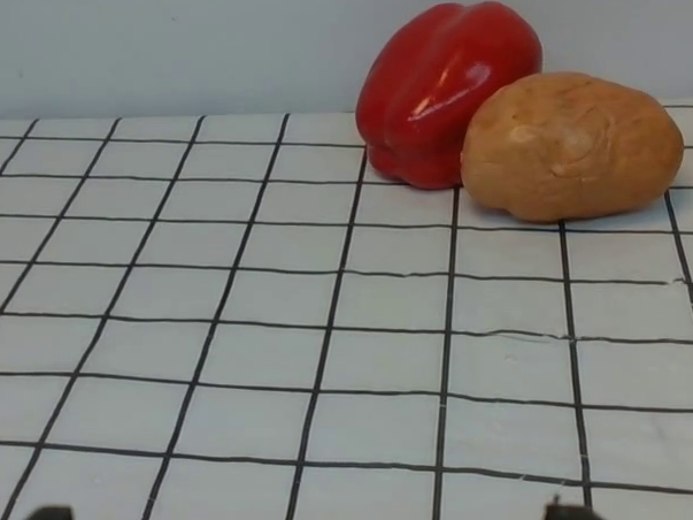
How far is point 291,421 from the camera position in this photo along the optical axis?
1.196 ft

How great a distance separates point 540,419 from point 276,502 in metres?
0.10

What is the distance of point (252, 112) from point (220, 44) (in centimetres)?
4.2

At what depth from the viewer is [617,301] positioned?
41.7cm

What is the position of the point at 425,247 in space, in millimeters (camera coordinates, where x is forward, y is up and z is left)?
(455, 5, -34)

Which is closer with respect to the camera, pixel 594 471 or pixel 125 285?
pixel 594 471

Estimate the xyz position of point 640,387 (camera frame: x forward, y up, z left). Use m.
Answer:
(0.375, -0.045, -0.104)

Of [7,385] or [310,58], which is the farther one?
[310,58]

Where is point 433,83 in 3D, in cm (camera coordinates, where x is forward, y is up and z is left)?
(47.3, 7.9, -3.9)

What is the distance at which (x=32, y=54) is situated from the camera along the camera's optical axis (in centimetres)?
57.3

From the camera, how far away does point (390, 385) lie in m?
0.38

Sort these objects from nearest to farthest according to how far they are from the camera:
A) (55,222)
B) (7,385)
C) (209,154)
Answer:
(7,385) → (55,222) → (209,154)

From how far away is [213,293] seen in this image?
0.43m

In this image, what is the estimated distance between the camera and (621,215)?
1.534 feet

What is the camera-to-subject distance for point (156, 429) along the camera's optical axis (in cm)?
36.3

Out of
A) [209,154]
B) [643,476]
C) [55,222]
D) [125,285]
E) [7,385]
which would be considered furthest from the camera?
[209,154]

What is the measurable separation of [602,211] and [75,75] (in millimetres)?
299

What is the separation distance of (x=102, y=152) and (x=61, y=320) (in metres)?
0.15

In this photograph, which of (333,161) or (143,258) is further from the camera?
(333,161)

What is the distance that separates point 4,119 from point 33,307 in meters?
0.20

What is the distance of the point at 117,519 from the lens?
0.33 metres

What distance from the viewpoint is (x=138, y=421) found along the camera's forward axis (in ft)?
1.20

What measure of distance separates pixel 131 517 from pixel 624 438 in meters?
0.17
